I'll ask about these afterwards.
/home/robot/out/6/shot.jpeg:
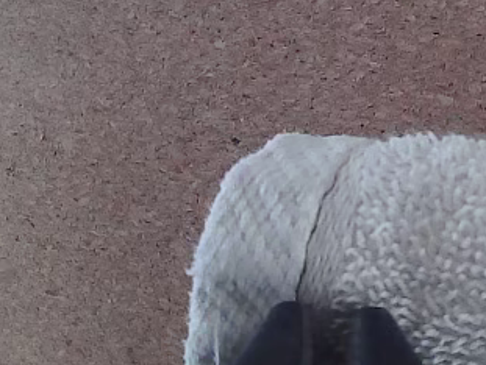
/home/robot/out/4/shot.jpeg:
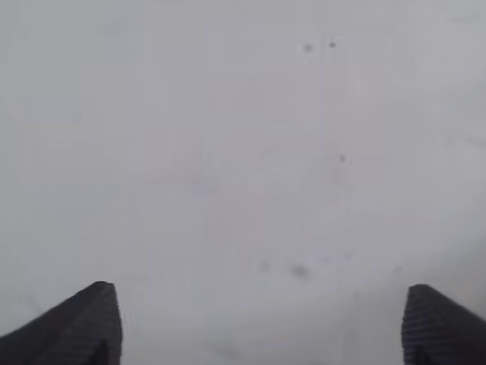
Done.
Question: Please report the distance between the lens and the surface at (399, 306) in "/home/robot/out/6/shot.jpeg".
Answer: 10.0 cm.

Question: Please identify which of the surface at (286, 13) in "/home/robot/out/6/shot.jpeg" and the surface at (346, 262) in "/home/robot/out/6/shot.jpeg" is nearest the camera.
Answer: The surface at (346, 262) in "/home/robot/out/6/shot.jpeg".

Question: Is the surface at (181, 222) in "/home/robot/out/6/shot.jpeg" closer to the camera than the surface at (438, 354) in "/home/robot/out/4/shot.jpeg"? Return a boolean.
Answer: False

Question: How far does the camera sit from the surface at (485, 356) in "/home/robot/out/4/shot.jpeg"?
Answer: 6.2 cm.

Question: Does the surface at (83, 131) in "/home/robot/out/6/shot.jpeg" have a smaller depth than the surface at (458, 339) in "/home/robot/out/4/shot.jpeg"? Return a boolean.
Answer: False

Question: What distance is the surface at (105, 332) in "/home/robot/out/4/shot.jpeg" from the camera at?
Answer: 9.9 cm.

